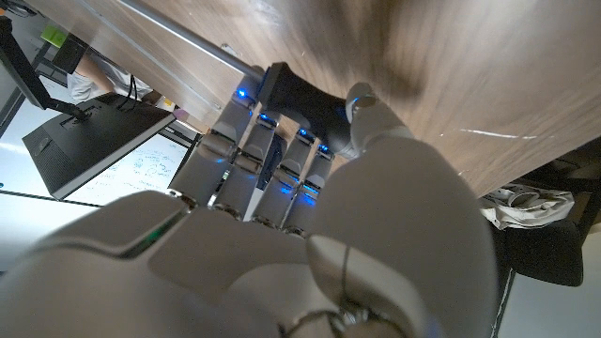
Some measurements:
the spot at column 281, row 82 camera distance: 11.6 cm
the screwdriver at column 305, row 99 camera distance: 11.7 cm
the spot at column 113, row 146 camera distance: 62.6 cm
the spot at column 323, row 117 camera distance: 11.8 cm
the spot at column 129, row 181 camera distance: 196.7 cm
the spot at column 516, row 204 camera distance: 131.4 cm
